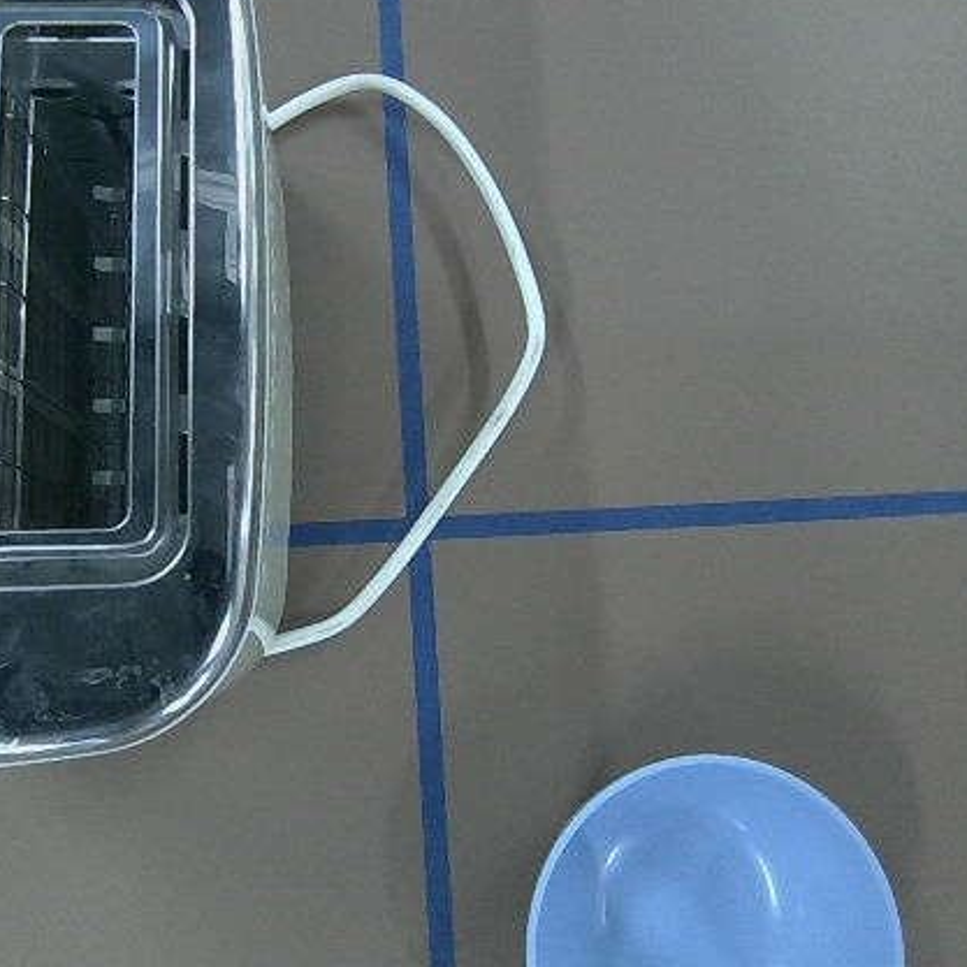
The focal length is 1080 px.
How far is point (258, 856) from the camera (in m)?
0.435
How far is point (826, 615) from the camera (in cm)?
46.2
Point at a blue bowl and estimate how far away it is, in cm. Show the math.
Location: (708, 861)
Opposite edges: (546, 861), (877, 861)
Size in the image = 877 - 546 = 331 px
True size ≈ 12.1 cm
Depth = focal length * true size / size in the image = 1080 * 12.1 / 331 = 39.5 cm
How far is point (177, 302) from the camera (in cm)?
28.7
